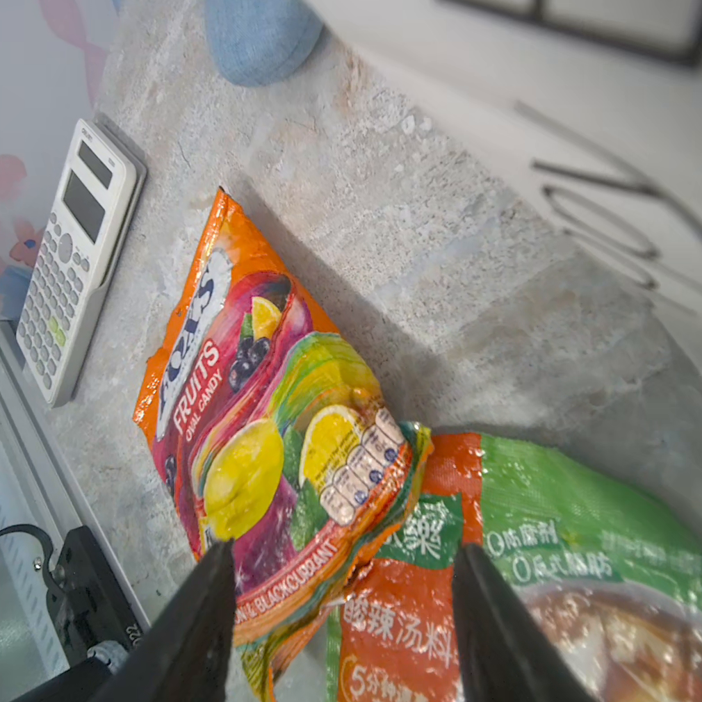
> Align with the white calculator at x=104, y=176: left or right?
left
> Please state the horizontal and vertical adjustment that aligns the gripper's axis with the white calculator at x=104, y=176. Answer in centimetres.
left 15.1 cm; up 2.6 cm
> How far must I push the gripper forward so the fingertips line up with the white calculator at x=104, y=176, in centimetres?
22.1 cm
